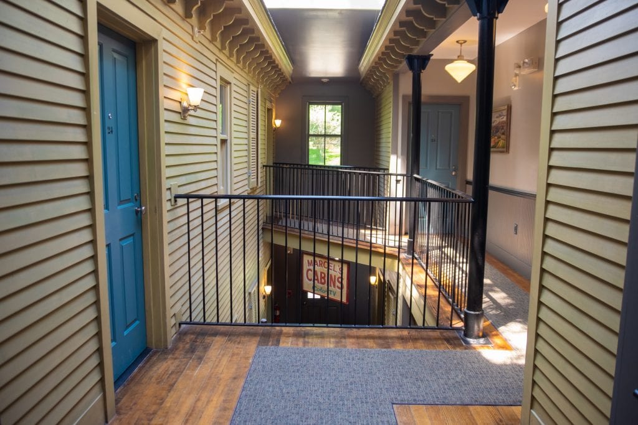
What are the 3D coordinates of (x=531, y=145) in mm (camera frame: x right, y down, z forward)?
(2505, -785, 5539)

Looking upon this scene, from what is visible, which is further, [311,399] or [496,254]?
[496,254]

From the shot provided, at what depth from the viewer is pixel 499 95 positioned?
6547 mm

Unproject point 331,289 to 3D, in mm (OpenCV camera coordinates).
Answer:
(225, 1418, 8703)

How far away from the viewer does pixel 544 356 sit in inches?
85.7

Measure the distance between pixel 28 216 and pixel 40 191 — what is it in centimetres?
12

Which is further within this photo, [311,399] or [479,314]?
[479,314]

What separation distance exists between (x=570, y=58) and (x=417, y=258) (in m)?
4.06

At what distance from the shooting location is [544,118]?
2.16m

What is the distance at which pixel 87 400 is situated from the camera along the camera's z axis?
85.4 inches

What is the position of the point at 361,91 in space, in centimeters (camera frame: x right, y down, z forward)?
(95, -273, 1062)

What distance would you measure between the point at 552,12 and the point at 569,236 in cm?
100

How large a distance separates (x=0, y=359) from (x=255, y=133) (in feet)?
21.9

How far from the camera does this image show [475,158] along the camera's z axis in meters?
3.41

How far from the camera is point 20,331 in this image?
1704 mm

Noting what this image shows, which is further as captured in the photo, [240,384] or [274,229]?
[274,229]

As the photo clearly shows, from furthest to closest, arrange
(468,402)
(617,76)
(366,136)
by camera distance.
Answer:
(366,136) → (468,402) → (617,76)

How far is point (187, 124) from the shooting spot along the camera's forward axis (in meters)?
3.92

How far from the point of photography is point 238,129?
6.52 meters

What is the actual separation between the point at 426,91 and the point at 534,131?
8.48 ft

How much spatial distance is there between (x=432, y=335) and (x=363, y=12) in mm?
4032

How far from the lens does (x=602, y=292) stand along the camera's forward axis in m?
1.73

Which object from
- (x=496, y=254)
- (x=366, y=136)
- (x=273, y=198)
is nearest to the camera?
(x=273, y=198)
